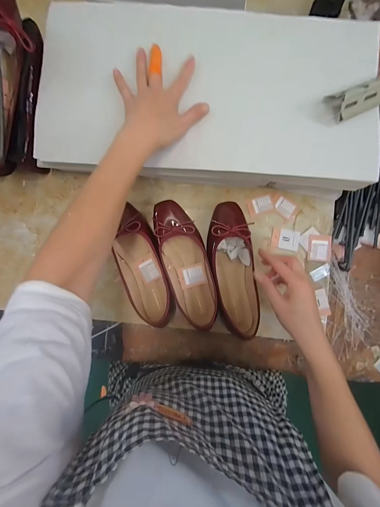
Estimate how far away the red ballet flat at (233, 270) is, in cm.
42.0
